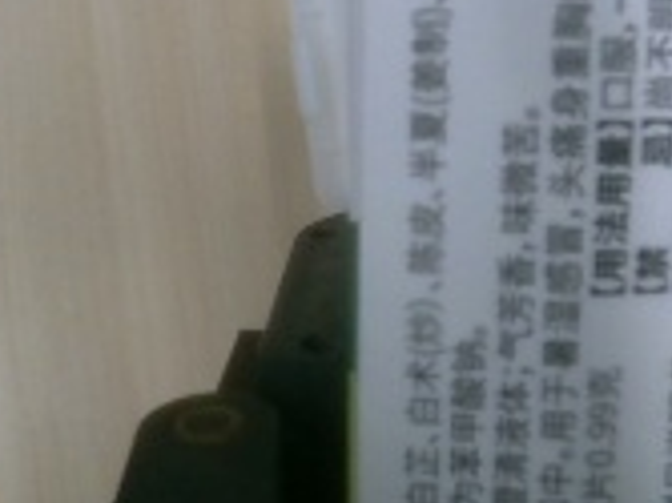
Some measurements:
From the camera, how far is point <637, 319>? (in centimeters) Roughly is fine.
about 6 centimeters
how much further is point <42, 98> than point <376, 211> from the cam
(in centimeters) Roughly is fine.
about 22 centimeters
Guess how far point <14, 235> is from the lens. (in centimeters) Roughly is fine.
about 28 centimeters
